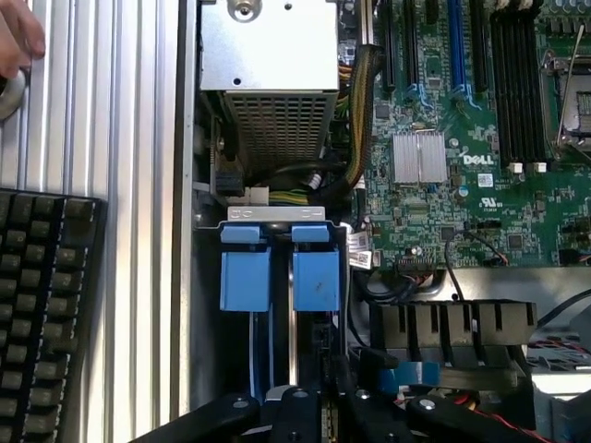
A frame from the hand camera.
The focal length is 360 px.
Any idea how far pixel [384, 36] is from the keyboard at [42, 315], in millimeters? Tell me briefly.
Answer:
Close to 364 millimetres.
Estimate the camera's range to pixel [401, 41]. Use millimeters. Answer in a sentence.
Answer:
It's roughly 318 millimetres from the lens.
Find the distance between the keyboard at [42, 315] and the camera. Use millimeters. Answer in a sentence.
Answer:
The keyboard at [42, 315] sits about 280 millimetres away.
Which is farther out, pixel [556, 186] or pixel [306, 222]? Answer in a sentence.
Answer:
It's pixel [556, 186].
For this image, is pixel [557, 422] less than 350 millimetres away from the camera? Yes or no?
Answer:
Yes.
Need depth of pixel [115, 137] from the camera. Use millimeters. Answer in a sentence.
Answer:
It's about 327 millimetres away.
